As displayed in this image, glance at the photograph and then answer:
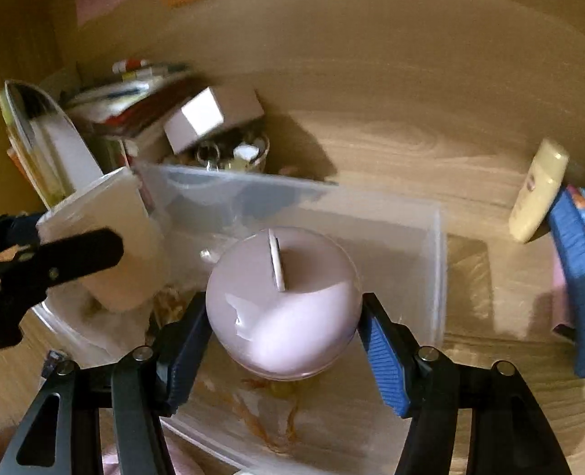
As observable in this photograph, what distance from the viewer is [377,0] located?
158 millimetres

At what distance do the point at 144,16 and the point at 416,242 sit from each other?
360 millimetres

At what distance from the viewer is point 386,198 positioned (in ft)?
0.532

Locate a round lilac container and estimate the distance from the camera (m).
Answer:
(283,313), 0.088 m

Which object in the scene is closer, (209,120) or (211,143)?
(209,120)

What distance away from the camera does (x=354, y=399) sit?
0.152 m

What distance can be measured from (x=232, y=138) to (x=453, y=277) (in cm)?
23.5

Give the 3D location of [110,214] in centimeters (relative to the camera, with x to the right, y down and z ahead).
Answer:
(-8.7, -1.1, 11.5)

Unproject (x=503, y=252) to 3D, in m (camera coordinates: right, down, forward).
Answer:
(0.198, 0.016, 0.210)

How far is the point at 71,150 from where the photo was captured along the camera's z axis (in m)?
0.219

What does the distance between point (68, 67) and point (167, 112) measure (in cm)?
26.8

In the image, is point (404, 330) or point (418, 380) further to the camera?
point (404, 330)

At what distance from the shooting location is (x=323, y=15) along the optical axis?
183 millimetres

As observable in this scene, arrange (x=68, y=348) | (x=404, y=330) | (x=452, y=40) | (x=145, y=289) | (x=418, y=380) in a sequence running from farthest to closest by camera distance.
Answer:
(x=68, y=348) > (x=452, y=40) > (x=145, y=289) > (x=404, y=330) > (x=418, y=380)

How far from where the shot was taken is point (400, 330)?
0.289ft

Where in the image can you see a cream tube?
[537, 190]

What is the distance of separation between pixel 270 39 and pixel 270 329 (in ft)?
0.817

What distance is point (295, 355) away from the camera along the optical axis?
0.086m

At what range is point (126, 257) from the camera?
0.124 m
